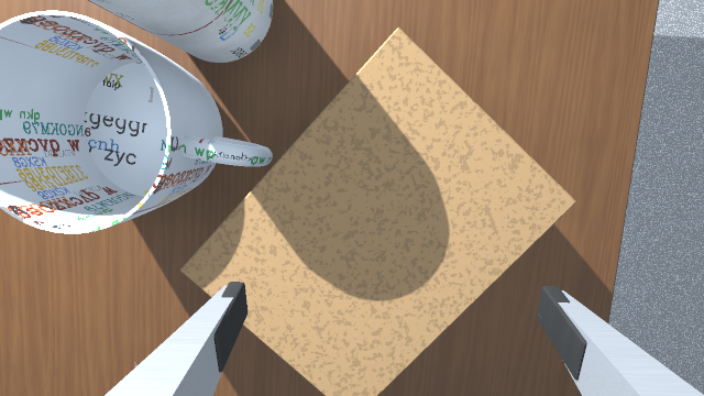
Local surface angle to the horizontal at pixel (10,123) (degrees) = 88
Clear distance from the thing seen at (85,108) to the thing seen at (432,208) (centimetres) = 0.5
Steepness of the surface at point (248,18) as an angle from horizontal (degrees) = 90
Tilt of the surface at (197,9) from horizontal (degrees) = 90
